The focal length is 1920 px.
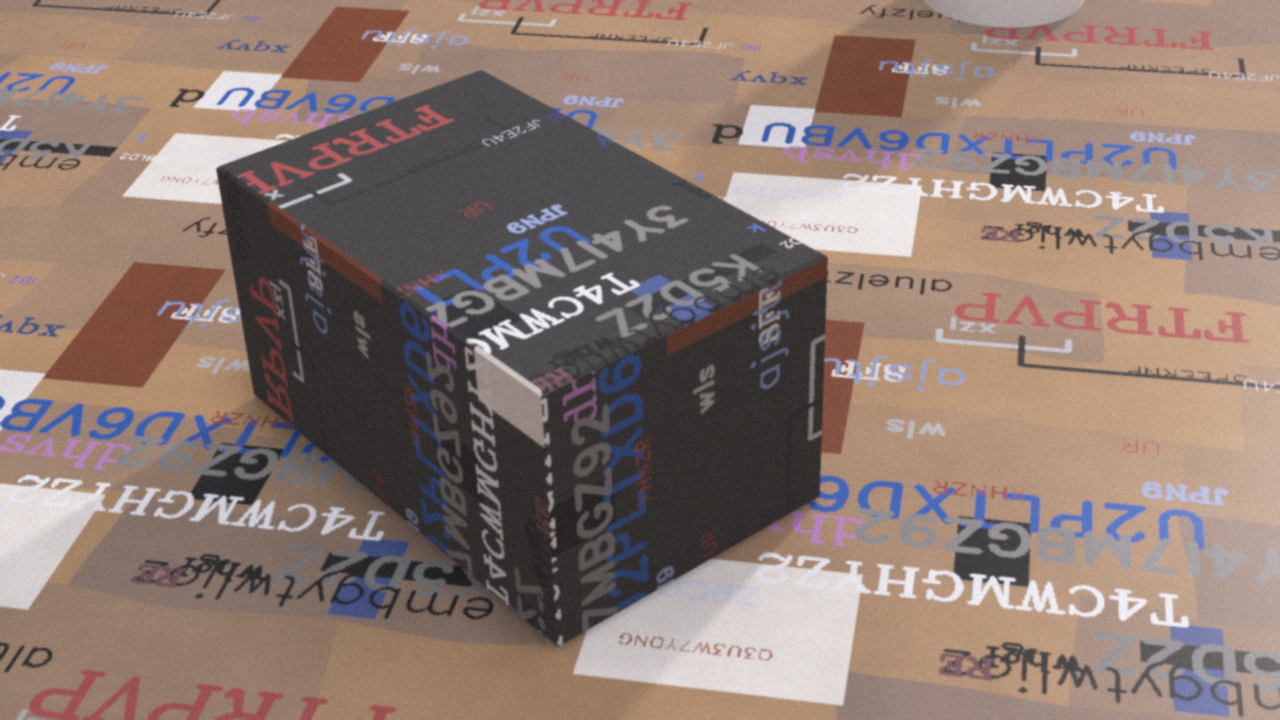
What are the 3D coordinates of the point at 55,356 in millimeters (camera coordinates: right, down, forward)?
(-160, -1, 525)

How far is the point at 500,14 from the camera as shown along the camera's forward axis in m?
0.707

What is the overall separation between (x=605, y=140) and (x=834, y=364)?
9.0cm

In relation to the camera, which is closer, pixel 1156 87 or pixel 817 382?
pixel 817 382

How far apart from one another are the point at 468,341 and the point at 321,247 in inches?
2.24

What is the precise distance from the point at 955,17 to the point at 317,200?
0.318m

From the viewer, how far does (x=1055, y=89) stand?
644mm

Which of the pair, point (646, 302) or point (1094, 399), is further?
point (1094, 399)

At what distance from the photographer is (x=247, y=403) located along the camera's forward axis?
1.653 ft

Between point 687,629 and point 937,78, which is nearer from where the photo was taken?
point 687,629

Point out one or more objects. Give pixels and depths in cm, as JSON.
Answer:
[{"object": "box", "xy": [531, 342], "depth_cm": 39.9}]

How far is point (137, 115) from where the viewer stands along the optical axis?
0.645 metres

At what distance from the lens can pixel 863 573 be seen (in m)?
0.441

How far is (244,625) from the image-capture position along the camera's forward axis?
432 mm

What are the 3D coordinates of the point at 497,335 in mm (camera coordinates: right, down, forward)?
(-30, -5, 402)

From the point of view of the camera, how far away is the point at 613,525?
0.417m

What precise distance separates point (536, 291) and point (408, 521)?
0.076 meters

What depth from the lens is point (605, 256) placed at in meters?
0.427
